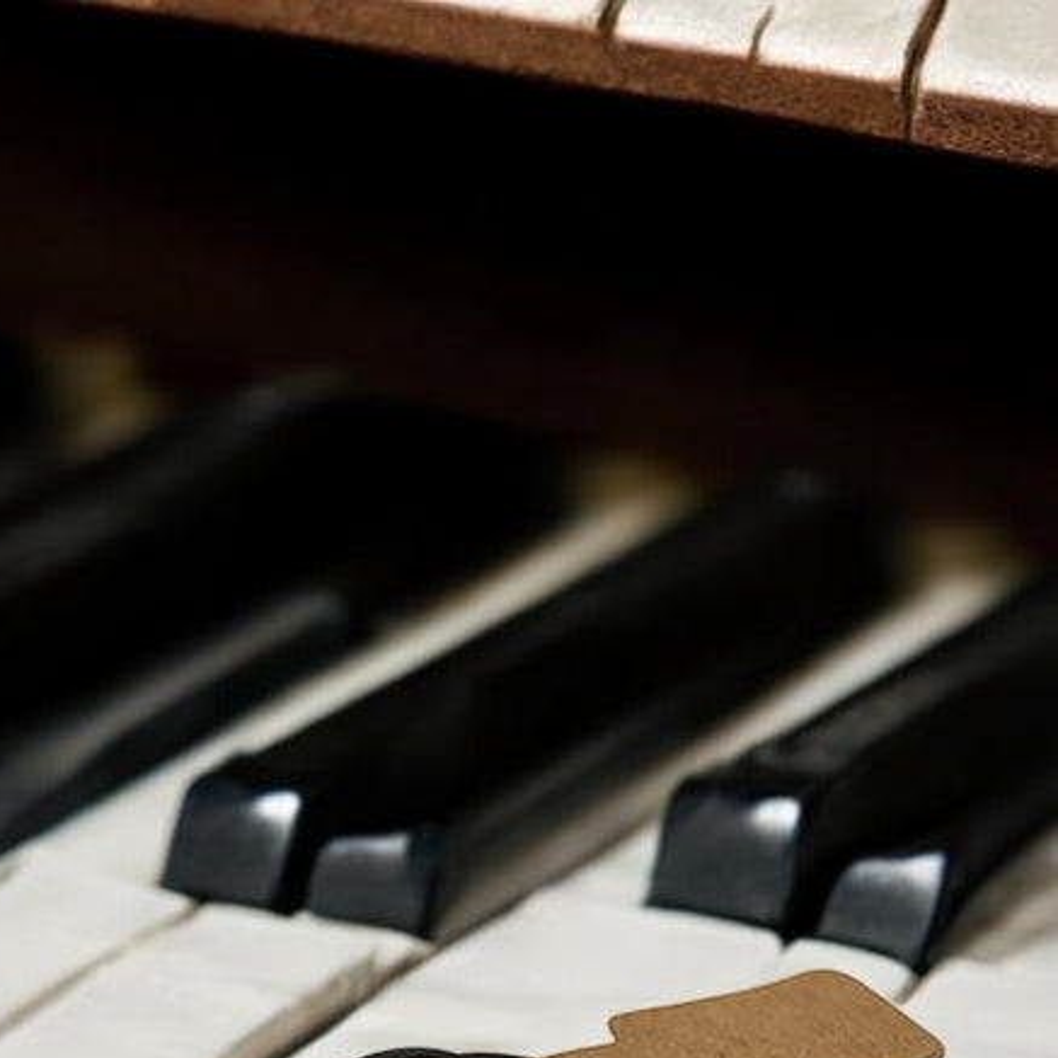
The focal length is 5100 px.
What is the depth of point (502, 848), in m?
0.446
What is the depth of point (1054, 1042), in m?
0.407
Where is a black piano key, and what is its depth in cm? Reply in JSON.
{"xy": [529, 715], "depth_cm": 46.2}
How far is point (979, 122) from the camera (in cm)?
43.0
